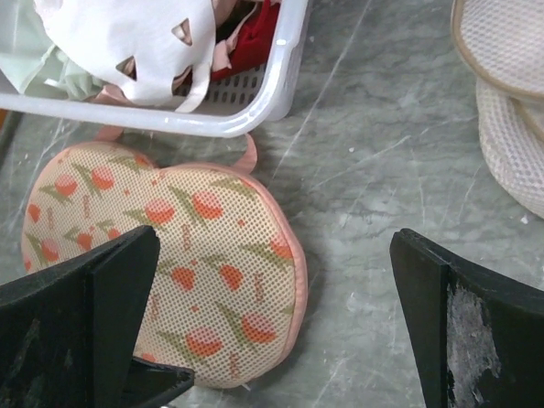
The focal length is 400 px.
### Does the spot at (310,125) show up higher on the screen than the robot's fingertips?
Yes

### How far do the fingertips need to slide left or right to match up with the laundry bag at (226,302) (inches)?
Left by 1.7 in

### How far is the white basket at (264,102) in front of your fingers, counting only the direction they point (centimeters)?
11.3 cm

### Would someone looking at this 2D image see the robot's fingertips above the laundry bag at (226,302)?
Yes

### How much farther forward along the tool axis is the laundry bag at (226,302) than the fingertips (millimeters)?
49 mm

